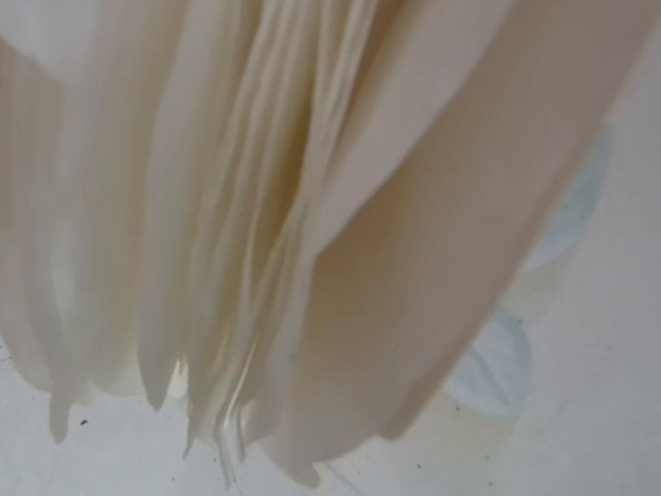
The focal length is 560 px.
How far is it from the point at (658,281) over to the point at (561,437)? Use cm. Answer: 5 centimeters
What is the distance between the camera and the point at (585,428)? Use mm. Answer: 195 millimeters
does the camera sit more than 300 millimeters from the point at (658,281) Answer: no
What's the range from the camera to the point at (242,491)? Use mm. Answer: 168 millimeters
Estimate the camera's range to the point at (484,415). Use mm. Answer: 187 millimeters
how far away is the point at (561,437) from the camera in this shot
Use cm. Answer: 19 centimeters
